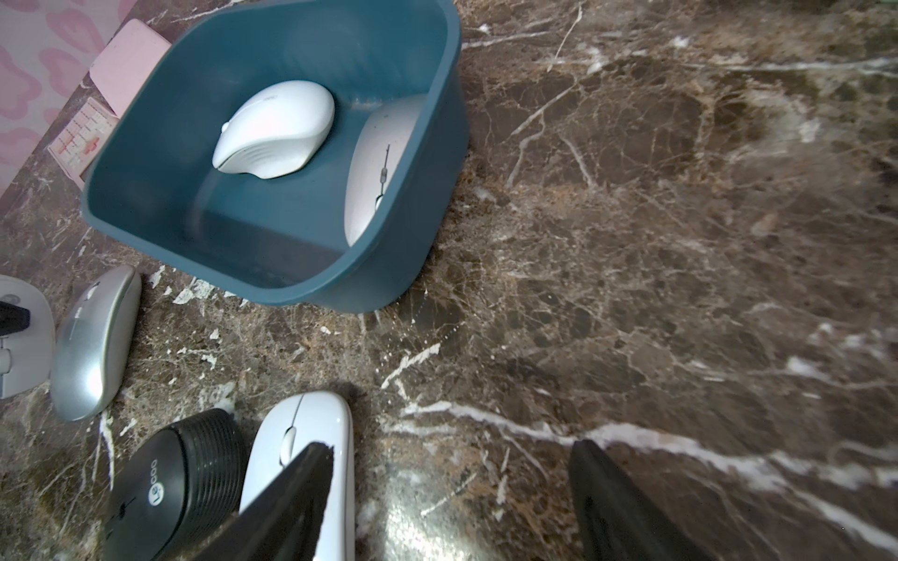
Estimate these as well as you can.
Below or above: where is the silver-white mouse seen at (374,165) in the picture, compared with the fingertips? above
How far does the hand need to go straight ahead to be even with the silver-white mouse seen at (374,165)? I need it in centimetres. 12.7
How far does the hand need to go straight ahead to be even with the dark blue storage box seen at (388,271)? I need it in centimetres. 7.0
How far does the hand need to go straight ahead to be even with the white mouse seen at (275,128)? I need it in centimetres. 18.2
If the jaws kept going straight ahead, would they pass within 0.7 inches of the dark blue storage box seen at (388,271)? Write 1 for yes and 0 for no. 0
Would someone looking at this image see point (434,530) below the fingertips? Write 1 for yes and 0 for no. 1
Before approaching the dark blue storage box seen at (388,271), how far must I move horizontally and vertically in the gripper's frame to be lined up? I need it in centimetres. left 2.8 / up 2.6
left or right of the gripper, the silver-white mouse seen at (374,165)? left
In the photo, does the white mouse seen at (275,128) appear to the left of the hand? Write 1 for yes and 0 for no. 1
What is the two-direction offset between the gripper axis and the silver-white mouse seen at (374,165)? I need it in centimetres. left 4.2 / up 6.3
